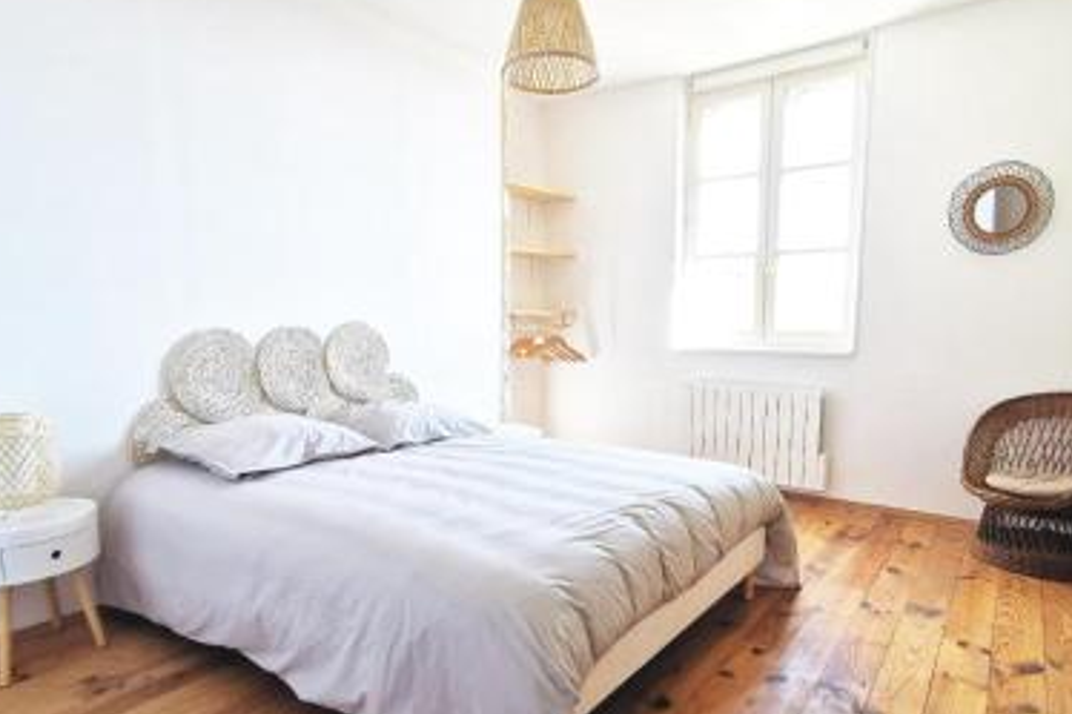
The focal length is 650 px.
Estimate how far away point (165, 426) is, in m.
2.528
